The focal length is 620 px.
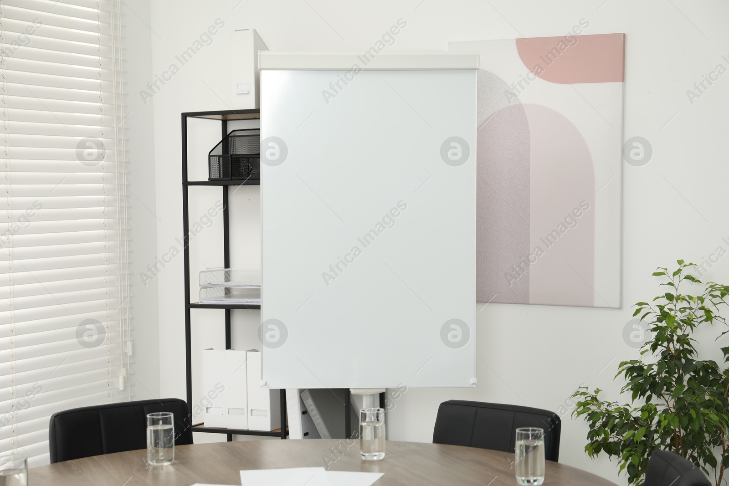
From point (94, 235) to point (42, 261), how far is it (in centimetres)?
30

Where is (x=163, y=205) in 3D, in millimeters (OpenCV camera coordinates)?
(-1135, -214, 3520)

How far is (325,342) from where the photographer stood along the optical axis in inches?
106

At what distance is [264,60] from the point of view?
2.66 meters

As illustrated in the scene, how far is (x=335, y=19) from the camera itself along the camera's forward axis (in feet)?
10.4

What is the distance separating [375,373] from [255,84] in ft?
4.91

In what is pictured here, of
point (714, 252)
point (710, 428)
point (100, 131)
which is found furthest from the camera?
point (100, 131)

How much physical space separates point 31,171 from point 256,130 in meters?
1.05

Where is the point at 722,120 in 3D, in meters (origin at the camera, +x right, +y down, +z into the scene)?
(1.52, -0.52, 2.64)

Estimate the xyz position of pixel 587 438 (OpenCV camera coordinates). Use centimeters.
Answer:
(95, 84, 266)

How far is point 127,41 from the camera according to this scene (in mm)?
3375

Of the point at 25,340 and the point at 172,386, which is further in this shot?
the point at 172,386

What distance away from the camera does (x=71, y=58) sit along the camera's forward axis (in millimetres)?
3082

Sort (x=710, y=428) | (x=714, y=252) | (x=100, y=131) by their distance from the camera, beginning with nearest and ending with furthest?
(x=710, y=428)
(x=714, y=252)
(x=100, y=131)

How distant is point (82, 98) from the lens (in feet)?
10.2

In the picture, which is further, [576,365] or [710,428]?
[576,365]

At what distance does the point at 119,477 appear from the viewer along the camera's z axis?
1689 mm

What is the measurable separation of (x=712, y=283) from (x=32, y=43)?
319 cm

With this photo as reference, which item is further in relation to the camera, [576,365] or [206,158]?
[206,158]

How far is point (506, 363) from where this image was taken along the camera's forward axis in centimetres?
297

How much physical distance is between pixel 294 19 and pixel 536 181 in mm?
1493

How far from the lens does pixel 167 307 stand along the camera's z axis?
3.54 m

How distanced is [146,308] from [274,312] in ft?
3.74
